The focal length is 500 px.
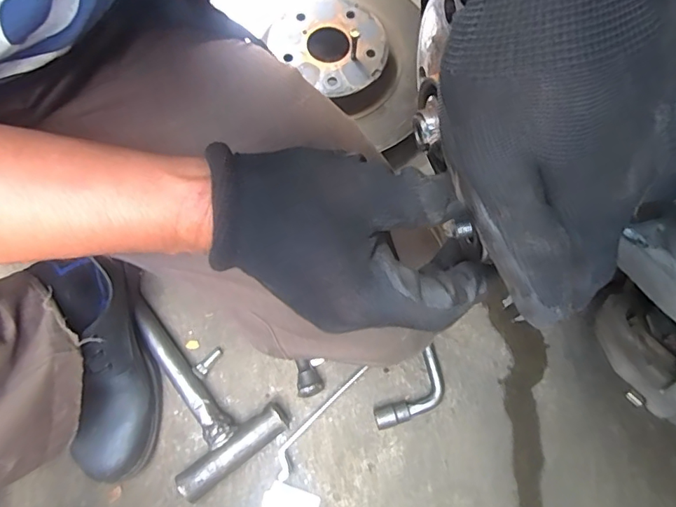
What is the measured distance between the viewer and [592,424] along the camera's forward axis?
58.6 centimetres

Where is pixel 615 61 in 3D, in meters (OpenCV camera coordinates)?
(0.086, -0.060, 0.156)

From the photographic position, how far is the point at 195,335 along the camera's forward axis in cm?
62.3

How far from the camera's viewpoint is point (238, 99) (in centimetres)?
37.1

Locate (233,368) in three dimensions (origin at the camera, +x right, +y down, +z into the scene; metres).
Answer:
(-0.128, 0.141, 0.611)

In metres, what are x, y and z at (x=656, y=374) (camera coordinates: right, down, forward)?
(0.185, 0.071, 0.291)

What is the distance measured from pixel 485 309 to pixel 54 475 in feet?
1.799

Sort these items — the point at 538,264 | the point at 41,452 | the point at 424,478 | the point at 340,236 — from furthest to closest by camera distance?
the point at 424,478, the point at 41,452, the point at 340,236, the point at 538,264

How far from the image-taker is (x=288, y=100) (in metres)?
0.382

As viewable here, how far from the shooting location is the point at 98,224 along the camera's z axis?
0.221m

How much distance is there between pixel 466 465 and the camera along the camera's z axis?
57.3 centimetres

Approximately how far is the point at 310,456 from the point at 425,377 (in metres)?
0.165

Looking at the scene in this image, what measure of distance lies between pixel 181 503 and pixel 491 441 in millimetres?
364

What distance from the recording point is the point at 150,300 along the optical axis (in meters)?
0.633

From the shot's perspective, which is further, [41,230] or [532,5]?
[41,230]

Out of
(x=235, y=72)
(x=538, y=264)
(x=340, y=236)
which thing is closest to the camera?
(x=538, y=264)

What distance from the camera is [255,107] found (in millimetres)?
373

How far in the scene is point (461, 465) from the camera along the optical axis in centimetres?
57.3

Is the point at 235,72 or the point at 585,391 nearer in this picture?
the point at 235,72

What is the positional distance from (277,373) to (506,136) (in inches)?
19.63

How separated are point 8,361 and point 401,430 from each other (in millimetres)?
411

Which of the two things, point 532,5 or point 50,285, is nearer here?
point 532,5

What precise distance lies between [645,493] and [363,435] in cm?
31.9
